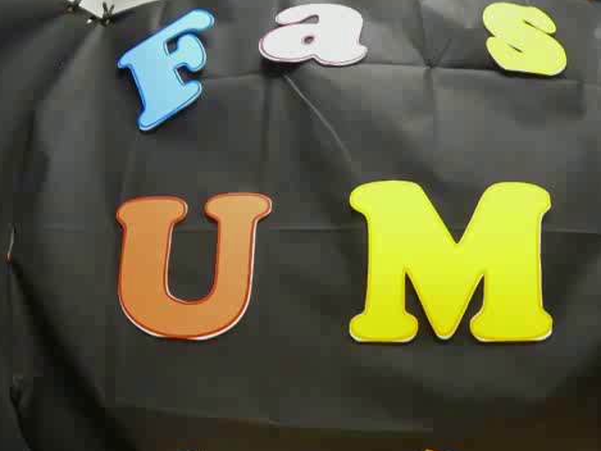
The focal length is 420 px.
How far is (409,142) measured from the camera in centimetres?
67.0

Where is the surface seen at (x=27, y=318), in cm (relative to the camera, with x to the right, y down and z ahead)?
(-49.9, 16.6, 59.8)

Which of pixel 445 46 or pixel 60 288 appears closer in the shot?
pixel 60 288

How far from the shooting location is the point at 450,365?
1.824 feet

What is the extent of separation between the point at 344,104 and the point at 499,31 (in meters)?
0.413

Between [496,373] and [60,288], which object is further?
[60,288]

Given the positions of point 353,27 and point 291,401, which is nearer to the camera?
point 291,401

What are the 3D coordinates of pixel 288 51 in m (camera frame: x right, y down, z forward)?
(-0.027, -0.414, 0.776)

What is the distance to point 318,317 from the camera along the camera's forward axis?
0.618m

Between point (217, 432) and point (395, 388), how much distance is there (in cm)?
29.7

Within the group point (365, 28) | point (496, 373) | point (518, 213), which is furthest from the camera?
point (365, 28)

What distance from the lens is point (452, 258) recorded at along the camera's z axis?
0.603m

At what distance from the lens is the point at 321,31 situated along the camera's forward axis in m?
0.779

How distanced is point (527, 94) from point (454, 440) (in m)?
0.724

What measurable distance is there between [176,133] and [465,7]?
70.6cm

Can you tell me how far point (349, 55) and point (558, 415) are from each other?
0.843 meters

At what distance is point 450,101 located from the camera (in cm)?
68.7

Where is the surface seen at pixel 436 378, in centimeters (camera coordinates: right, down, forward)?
(20.9, 26.1, 55.3)

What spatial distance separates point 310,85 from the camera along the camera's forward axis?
74.2cm

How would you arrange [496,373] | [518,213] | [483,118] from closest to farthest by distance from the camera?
[496,373] → [518,213] → [483,118]

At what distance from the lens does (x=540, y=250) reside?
58.1 centimetres

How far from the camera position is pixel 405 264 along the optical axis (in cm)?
61.5

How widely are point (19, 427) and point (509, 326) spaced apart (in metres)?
0.885
